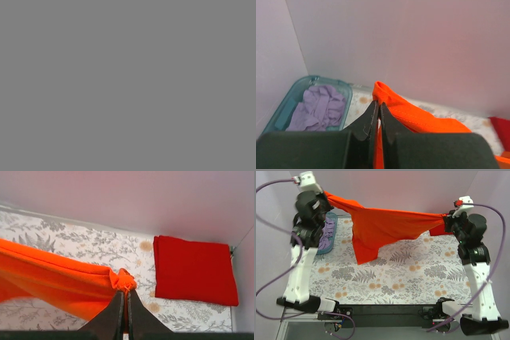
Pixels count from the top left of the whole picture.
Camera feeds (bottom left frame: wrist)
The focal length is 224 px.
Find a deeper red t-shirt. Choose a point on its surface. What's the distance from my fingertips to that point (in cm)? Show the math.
Where the fingertips would meet: at (126, 292), depth ≈ 14.9 cm
Deeper red t-shirt: at (192, 270), depth ≈ 62.4 cm
Forward = object depth − fingertip depth = 62.4 − 14.9 = 47.5 cm
Right of the fingertips ≈ 18.3 cm
Down from the fingertips ≈ 0.0 cm
Distance = √(forward² + right² + down²) = √(47.5² + 18.3² + 0.0²) = 50.9 cm
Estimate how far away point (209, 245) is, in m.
0.676
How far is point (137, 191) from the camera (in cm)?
61.4
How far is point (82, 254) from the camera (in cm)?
65.1
